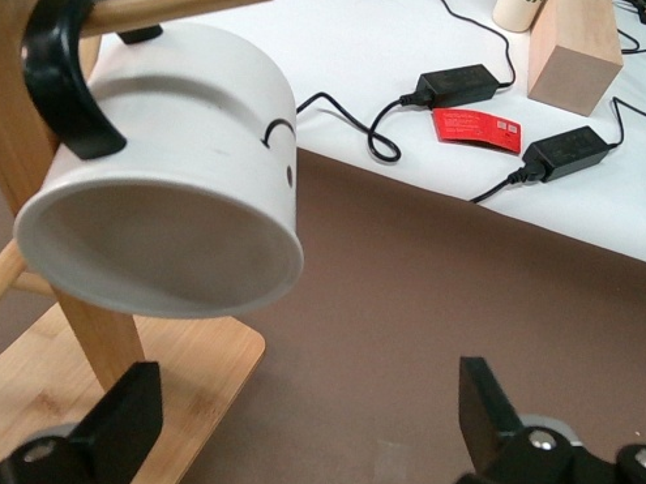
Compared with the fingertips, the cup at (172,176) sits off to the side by 4.0 centimeters left.
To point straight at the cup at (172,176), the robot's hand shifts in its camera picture up.
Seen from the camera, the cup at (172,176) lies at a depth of 14.7 centimeters.
